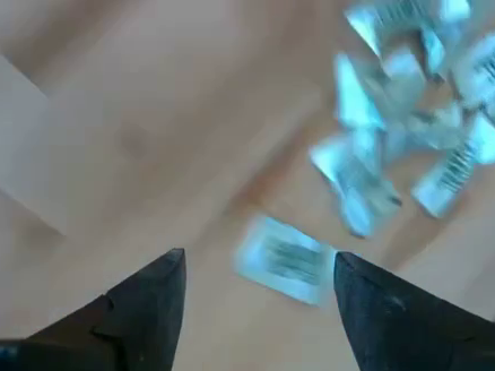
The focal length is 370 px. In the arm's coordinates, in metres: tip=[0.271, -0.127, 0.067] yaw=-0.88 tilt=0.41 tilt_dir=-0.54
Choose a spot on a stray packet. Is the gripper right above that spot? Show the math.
Stray packet: at (286, 260)
Spot straight below the gripper: (196, 216)
Offset right in the picture ≈ 0.050 m
Offset up in the picture ≈ -0.029 m
Picture right, in the arm's axes = (cos(yaw), sin(yaw)) = (cos(-0.88), sin(-0.88)) = (0.637, -0.771)
Picture up, in the arm's axes = (-sin(yaw), cos(yaw)) = (0.771, 0.637)
Move = offset right · picture right + offset up · picture up = 0.050 · (0.637, -0.771) + (-0.029) · (0.771, 0.637) = (0.009, -0.057) m
Goal = tip + move = (0.271, -0.127) + (0.009, -0.057) = (0.280, -0.184) m
Length of the move = √(0.009² + (-0.057)²) = 0.058 m
Lined up (within 0.02 m)? 0.058 ≥ 0.02, so no
